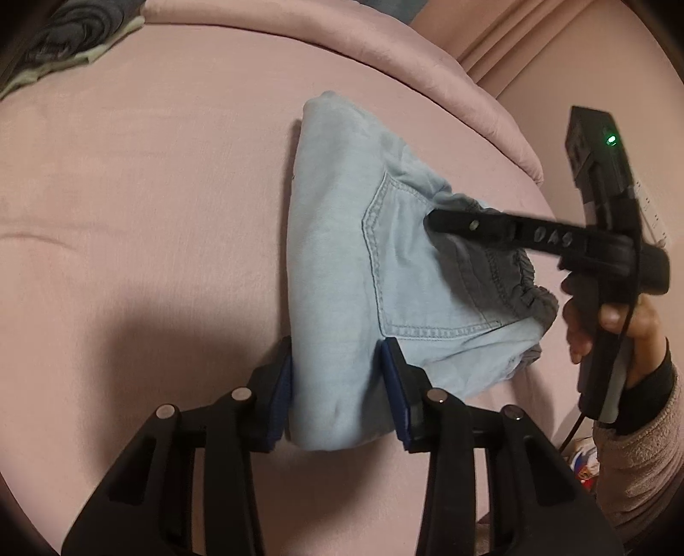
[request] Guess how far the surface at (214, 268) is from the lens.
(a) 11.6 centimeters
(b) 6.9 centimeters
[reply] (a) 11.6 centimeters
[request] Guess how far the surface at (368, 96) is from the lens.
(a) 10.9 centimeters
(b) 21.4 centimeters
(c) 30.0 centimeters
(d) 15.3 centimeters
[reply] (c) 30.0 centimeters
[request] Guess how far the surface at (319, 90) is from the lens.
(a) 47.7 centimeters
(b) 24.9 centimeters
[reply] (b) 24.9 centimeters
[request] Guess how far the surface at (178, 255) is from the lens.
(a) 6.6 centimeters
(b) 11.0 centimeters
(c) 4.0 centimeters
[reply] (b) 11.0 centimeters
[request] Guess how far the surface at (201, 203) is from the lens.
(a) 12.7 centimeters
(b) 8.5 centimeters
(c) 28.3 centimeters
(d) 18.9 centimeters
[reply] (a) 12.7 centimeters
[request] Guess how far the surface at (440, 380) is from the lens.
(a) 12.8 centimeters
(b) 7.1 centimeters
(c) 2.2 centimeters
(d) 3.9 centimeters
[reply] (a) 12.8 centimeters
